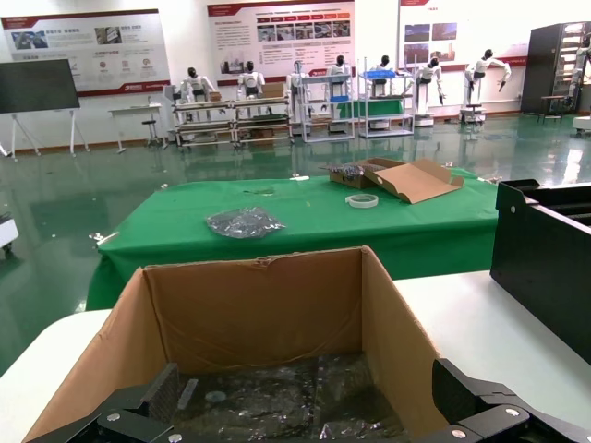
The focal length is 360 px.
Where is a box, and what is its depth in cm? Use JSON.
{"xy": [208, 317], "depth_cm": 39.8}
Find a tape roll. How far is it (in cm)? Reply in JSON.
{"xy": [360, 200], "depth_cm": 108.5}
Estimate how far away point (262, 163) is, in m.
5.130
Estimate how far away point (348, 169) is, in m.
1.270
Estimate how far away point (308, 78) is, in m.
6.135
